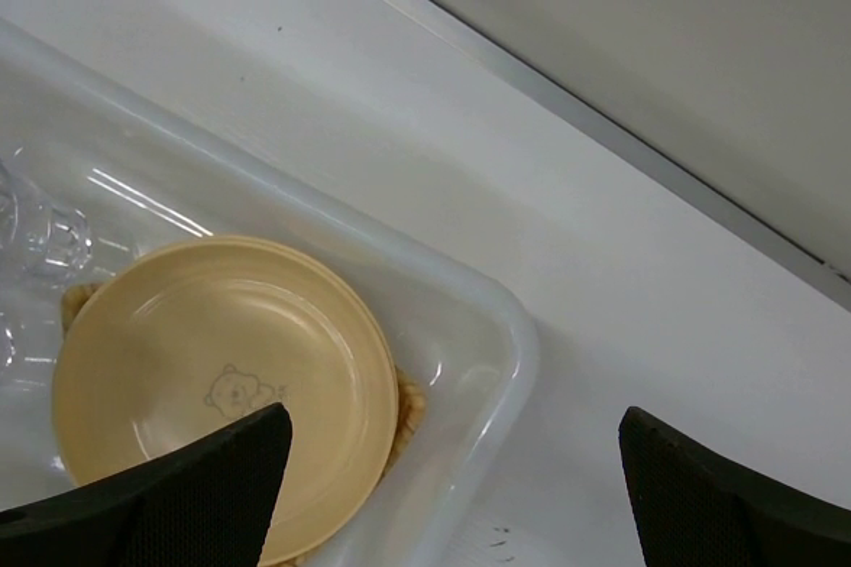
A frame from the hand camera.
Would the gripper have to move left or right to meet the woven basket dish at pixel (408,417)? Looks like left.
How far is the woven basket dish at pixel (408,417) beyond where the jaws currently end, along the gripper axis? About 4.5 in, forward only.
